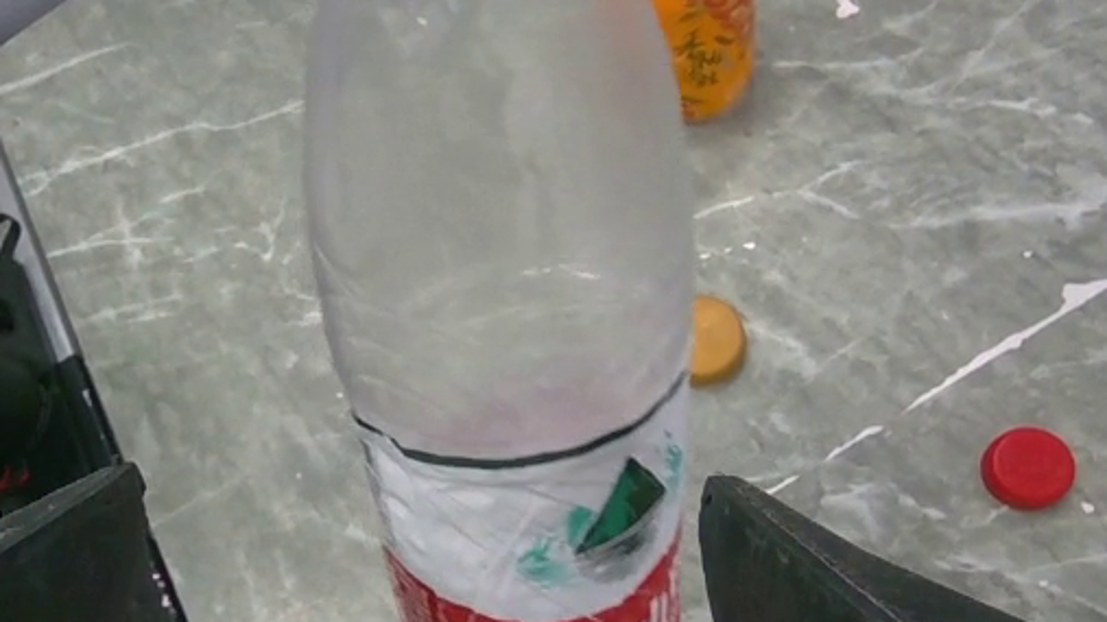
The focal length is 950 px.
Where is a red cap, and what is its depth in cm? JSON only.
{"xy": [1031, 468], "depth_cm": 37.2}
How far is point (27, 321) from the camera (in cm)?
54.0
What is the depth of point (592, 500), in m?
0.158
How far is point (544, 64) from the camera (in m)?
0.126
